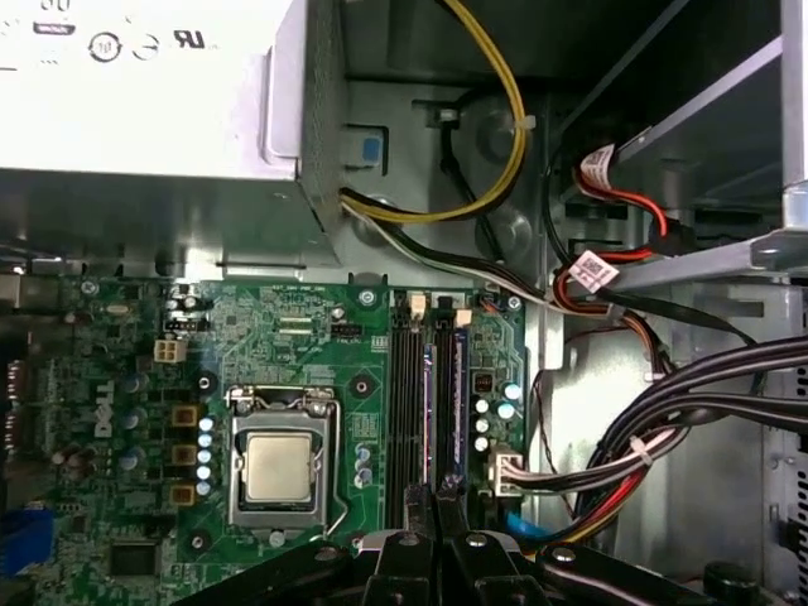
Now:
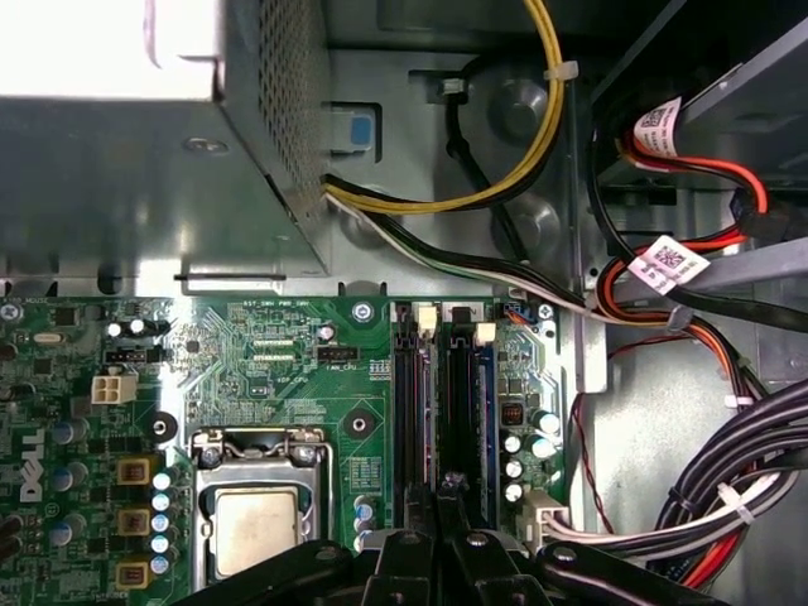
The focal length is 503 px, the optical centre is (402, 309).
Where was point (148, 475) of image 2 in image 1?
[195, 419]
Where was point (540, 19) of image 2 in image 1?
[509, 83]
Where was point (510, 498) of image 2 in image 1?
[479, 448]
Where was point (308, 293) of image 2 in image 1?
[324, 281]
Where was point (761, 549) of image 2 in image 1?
[684, 502]
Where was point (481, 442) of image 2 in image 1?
[456, 403]
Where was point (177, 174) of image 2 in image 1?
[256, 207]
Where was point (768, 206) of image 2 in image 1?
[667, 231]
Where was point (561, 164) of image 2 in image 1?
[534, 183]
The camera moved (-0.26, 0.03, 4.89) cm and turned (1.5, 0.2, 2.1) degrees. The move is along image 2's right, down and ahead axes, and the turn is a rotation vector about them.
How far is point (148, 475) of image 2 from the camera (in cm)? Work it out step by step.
Match in image 1: (195, 419)
Lens distortion: small
With the camera's turn undone = (195, 419) rotated by (-1.5, -0.2, -2.1) degrees = (196, 441)
Disparity in x = 196 - 148 = 48 px
Pixels from centre = 196 - 402 = -206 px
Depth = (focal length * move right - pixels from centre * move ahead) / disparity = (503 * (-0.26) - (-206) * 4.89) / 48 = (-130.78 - (-1007.34)) / 48 = 876.56 / 48 = 18.3 cm
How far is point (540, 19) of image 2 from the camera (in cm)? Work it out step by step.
Match in image 1: (509, 83)
Lens distortion: small
With the camera's turn undone = (509, 83) rotated by (-1.5, -0.2, -2.1) degrees = (498, 95)
Disparity in y = 95 - 19 = 76 px
Pixels from centre = 95 - 309 = -214 px
Depth = (focal length * move down - pixels from centre * move ahead) / disparity = (503 * 0.03 - (-214) * 4.89) / 76 = (15.09 - (-1046.46)) / 76 = 1061.55 / 76 = 14.0 cm
